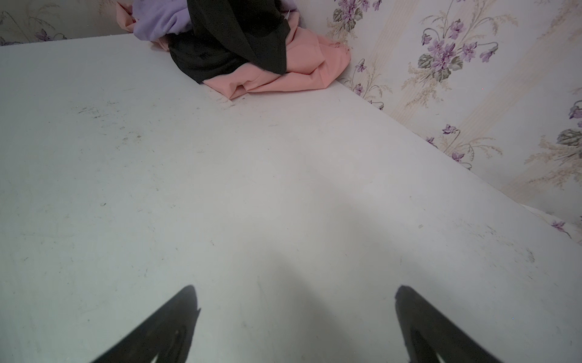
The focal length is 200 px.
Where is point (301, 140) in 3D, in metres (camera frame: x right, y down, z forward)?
(0.011, -0.059, 0.325)

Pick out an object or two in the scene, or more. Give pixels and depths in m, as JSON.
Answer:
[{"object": "cloth", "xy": [232, 40], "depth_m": 0.310}]

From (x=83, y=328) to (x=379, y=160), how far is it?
1.215 feet

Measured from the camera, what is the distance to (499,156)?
1.168 feet

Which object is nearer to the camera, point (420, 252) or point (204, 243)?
point (204, 243)

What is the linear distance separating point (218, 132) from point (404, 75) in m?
0.37

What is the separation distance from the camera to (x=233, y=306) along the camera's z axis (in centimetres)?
17.8

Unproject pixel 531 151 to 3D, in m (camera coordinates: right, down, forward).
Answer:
(0.383, -0.044, 0.329)

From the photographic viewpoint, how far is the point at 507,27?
0.30m

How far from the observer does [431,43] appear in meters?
0.36

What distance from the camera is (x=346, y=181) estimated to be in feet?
0.95

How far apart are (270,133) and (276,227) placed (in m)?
0.15

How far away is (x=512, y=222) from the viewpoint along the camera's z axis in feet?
1.00

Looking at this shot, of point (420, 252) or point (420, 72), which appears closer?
point (420, 252)

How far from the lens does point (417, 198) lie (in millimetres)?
296

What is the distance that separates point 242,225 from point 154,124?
196 millimetres

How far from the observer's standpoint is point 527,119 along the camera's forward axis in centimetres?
32.0

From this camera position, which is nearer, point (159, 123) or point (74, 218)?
point (74, 218)
